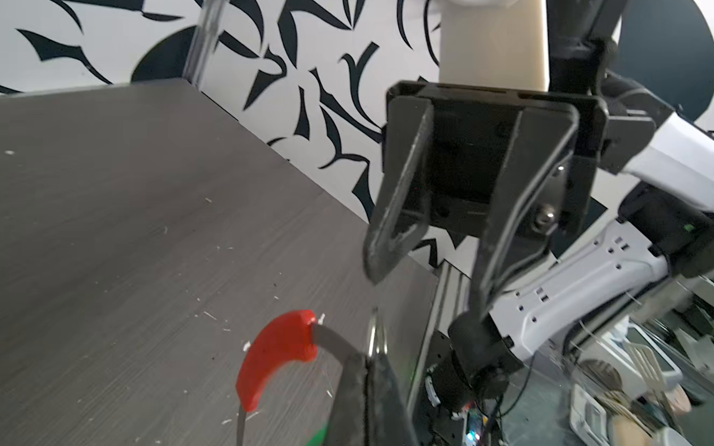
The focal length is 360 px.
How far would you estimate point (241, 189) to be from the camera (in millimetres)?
651

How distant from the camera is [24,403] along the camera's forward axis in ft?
1.076

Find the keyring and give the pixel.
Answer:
(277, 353)

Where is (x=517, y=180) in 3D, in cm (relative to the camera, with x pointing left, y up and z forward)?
(-5.6, 1.5, 12.4)

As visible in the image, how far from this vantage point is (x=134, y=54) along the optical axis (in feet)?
2.292

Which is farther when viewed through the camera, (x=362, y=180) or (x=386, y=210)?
(x=362, y=180)

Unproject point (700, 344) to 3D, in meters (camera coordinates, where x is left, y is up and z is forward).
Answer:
(-0.987, -0.321, 1.060)

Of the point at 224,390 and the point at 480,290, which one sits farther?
the point at 224,390

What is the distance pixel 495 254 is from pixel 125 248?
483 mm

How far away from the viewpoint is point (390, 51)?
0.686 metres

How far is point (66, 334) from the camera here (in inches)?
14.75

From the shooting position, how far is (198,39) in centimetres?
80.2

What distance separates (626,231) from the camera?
41.4 cm

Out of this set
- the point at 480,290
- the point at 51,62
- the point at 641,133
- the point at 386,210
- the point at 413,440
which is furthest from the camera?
the point at 51,62

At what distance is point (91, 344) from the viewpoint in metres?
0.379

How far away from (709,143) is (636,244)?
136 mm

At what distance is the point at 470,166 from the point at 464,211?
0.022 m

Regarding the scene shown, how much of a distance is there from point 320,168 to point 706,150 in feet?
2.218
